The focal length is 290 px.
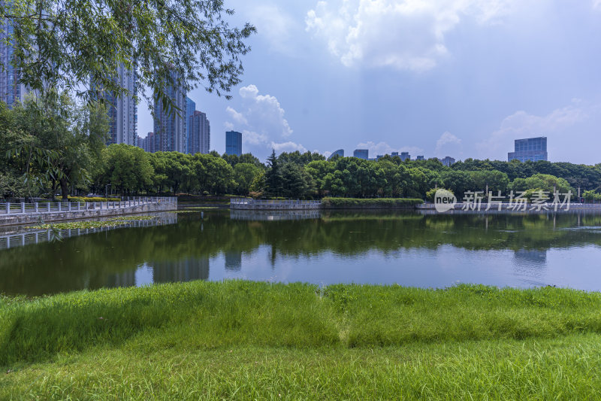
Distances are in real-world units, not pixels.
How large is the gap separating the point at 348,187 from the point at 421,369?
2118 inches

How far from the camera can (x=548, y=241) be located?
55.6 ft

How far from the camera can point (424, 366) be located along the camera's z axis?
8.79 feet

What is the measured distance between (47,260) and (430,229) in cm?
2329

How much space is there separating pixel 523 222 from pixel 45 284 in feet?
122

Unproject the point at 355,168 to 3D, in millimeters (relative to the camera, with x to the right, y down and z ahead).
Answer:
(10825, -6186, 56719)

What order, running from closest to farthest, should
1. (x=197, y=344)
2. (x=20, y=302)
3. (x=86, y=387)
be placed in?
(x=86, y=387), (x=197, y=344), (x=20, y=302)

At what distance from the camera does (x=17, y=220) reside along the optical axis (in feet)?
62.2

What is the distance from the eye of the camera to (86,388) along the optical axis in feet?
7.70

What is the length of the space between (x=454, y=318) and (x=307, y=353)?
250 centimetres

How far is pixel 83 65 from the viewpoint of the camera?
421 cm

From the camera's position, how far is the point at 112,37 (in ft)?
13.4

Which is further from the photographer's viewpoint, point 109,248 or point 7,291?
point 109,248

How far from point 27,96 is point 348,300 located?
33152 mm

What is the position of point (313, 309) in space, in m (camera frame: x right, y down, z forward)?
(0.22, 1.79, 4.77)

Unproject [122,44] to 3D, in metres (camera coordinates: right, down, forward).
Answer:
(-2.59, -2.27, 4.20)

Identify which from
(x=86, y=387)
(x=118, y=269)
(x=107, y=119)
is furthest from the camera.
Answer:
(x=107, y=119)

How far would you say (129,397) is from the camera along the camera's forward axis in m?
2.12

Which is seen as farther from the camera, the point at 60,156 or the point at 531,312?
the point at 531,312

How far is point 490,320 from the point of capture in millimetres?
4434

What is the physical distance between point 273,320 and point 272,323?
0.09 meters

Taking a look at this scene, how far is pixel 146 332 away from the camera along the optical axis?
3.86 m

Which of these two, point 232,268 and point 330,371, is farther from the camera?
point 232,268
